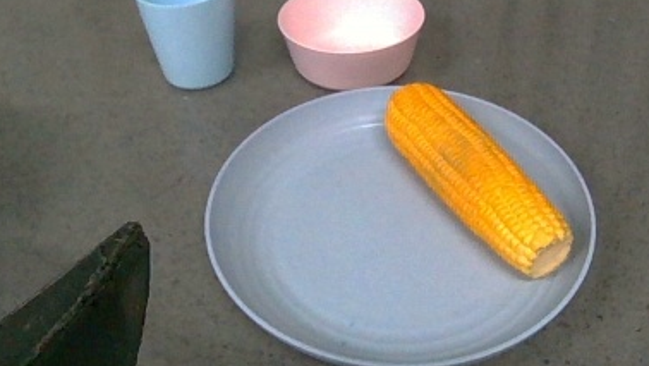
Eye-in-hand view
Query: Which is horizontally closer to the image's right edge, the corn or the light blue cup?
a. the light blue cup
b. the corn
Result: b.
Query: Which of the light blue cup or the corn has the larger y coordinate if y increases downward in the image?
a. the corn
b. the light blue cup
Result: a.
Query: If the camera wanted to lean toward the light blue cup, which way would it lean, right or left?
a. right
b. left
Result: b.
